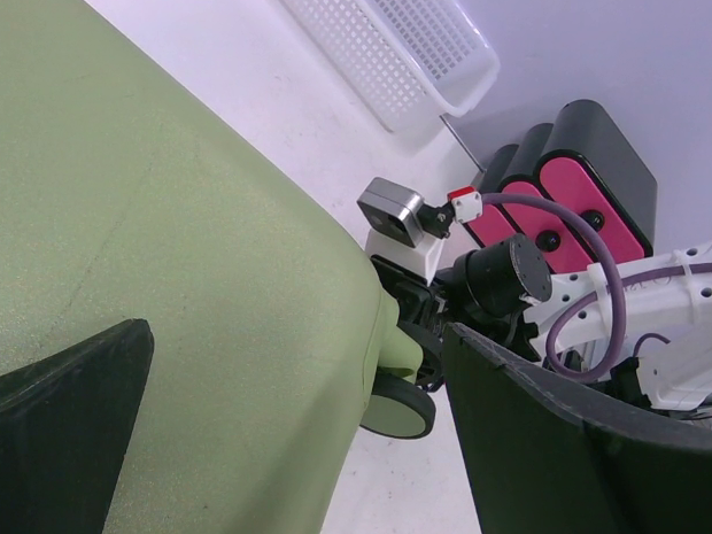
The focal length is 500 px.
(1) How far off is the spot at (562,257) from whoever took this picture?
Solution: 698 mm
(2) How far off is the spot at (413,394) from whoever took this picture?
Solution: 319 mm
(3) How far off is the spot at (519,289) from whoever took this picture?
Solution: 378 mm
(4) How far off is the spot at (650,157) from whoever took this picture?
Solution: 811 mm
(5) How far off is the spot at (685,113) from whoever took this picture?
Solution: 762 mm
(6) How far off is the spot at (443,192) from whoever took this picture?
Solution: 755 mm
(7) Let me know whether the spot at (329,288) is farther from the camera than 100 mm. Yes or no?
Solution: Yes
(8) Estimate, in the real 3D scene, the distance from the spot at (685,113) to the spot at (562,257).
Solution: 295 mm
